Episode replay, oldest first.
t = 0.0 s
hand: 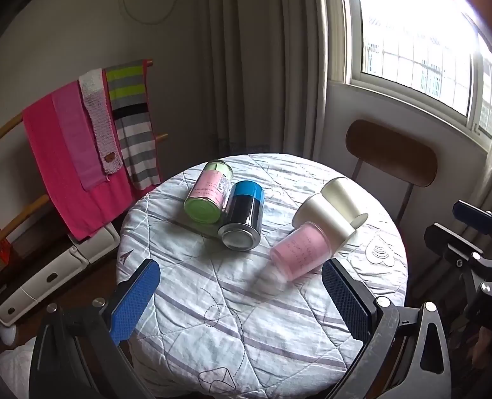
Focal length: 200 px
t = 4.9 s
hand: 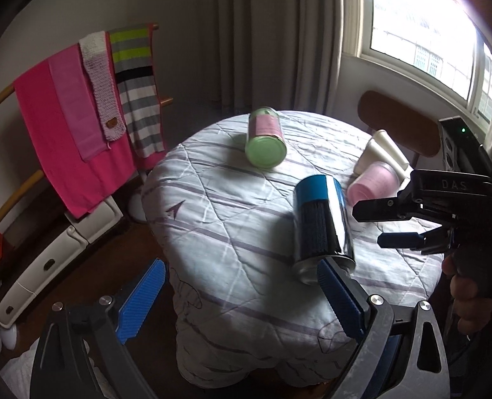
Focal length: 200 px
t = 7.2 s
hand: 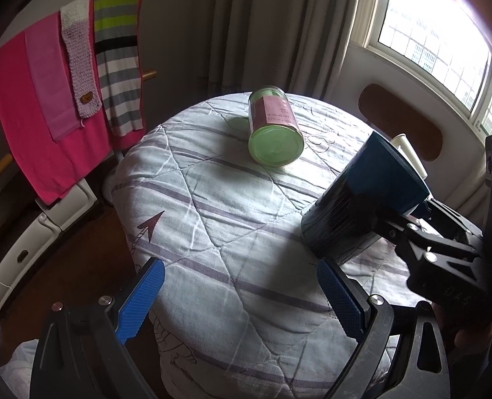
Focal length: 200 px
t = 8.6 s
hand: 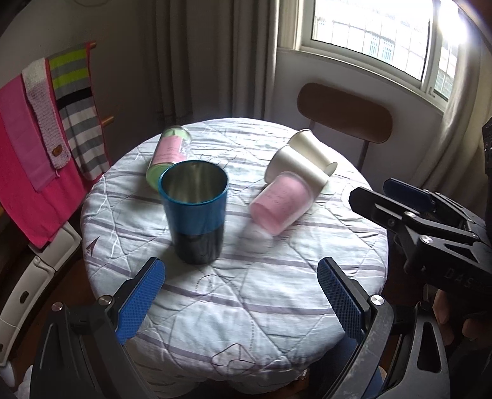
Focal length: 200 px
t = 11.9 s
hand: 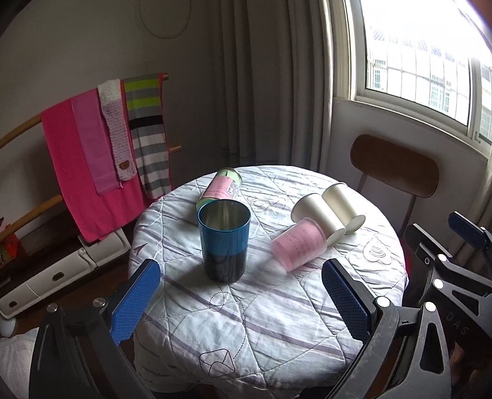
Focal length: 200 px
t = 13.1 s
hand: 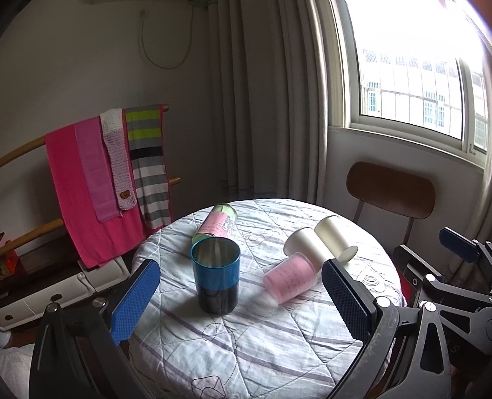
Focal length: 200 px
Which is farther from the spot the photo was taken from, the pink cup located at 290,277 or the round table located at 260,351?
the pink cup
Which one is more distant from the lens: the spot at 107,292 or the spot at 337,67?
the spot at 107,292
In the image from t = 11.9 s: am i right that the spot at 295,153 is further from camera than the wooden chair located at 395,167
yes
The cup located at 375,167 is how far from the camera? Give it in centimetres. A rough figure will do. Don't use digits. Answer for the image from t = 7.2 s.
eleven centimetres
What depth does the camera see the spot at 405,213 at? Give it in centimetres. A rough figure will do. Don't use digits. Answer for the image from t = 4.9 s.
ten centimetres
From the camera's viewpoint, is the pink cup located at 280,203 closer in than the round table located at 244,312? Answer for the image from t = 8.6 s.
no
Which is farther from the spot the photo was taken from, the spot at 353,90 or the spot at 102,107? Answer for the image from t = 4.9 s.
the spot at 353,90
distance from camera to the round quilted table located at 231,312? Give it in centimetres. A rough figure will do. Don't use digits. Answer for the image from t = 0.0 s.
twenty-two centimetres
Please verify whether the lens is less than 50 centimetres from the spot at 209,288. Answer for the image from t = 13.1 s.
yes
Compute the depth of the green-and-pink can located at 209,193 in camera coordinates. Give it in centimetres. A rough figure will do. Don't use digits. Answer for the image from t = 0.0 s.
thirty-two centimetres
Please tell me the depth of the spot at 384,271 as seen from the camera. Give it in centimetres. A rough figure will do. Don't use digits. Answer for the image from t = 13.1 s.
thirty centimetres
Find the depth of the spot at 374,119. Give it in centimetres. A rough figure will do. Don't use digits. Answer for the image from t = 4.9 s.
sixty-nine centimetres
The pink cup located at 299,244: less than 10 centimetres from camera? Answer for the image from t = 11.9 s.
no
